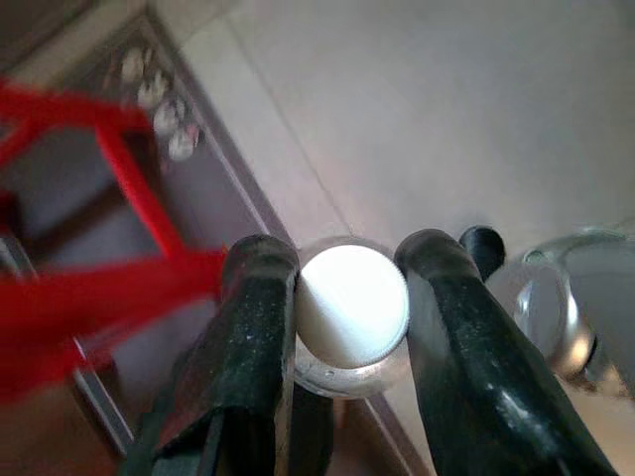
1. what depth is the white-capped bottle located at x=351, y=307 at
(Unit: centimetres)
~8.8 cm
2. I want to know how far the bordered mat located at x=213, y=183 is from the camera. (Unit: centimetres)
~71.2 cm
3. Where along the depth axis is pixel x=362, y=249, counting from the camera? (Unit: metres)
~0.091 m
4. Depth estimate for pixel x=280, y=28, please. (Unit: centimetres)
~66.5 cm
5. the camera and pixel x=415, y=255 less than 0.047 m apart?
no
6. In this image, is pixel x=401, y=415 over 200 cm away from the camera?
no
